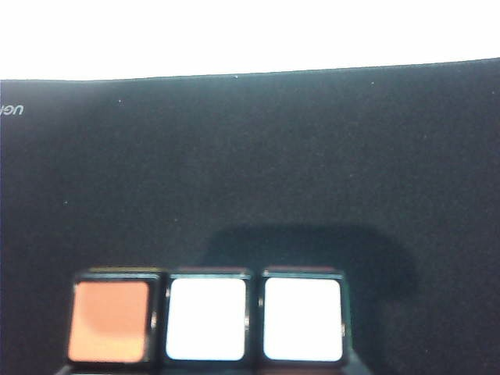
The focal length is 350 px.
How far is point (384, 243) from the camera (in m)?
0.142
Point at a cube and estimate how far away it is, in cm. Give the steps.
Location: (207, 316)
Opposite edges: (167, 317), (248, 317)
Apparent size = 248 - 167 = 81 px
Actual size ≈ 2.0 cm
Depth = focal length * actual size / apparent size = 350 * 2.0 / 81 = 8.6 cm
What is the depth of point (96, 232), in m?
0.166
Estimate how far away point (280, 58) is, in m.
0.194
